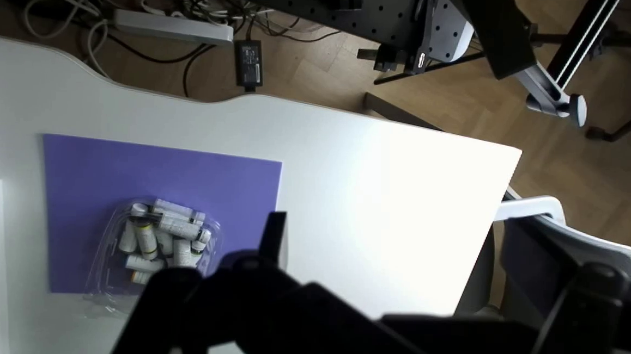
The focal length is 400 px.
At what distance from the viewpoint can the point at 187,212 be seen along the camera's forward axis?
599mm

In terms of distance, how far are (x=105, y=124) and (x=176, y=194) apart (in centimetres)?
13.7

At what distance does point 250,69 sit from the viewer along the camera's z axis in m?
1.246

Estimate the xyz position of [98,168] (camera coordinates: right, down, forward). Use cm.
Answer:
(-30.8, -1.1, 57.5)

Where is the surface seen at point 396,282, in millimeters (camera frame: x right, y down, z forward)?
(156, 203, 760)

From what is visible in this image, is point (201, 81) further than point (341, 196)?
Yes

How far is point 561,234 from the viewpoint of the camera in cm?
76.9

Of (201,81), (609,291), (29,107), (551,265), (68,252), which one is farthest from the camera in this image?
(201,81)

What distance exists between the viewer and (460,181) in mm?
707

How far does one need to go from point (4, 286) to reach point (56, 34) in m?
0.977

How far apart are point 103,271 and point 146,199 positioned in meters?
0.141

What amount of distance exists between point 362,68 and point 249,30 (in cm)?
46.3

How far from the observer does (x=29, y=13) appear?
124.5cm

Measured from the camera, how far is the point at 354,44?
5.167 feet

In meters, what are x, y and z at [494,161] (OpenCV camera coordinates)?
(0.318, -0.027, 0.706)

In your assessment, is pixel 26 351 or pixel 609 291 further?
pixel 26 351

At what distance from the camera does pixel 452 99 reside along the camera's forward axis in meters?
1.768

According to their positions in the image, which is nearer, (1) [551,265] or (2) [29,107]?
(1) [551,265]

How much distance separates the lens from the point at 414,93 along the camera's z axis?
1.721 metres

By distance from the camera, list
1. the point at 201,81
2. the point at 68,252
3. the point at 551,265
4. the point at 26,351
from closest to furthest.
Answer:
the point at 551,265, the point at 68,252, the point at 26,351, the point at 201,81

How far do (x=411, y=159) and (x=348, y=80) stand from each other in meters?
1.013

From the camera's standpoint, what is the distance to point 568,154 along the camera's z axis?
200.0cm

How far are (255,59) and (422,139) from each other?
74.9 centimetres
